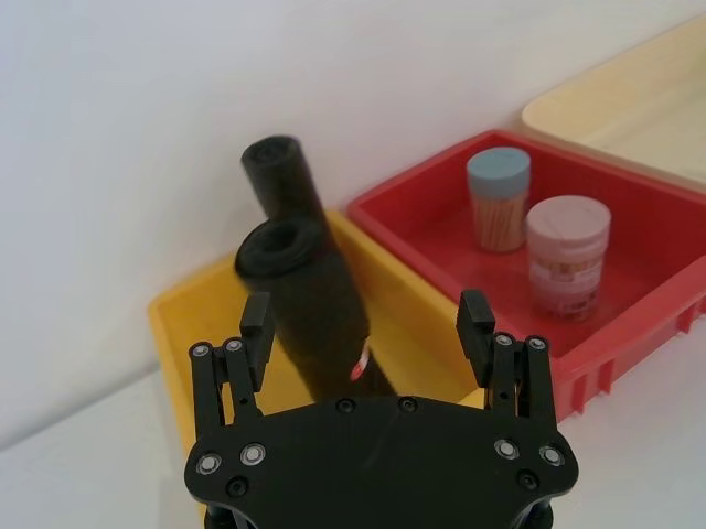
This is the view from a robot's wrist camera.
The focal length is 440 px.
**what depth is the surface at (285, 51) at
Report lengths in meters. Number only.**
0.334

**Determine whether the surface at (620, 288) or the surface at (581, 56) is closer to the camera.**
surface at (620, 288)

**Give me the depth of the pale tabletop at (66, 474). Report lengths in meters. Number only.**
0.335

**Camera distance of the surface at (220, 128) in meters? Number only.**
0.346

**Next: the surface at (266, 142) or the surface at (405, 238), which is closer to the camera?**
surface at (266, 142)

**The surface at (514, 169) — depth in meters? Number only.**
0.355

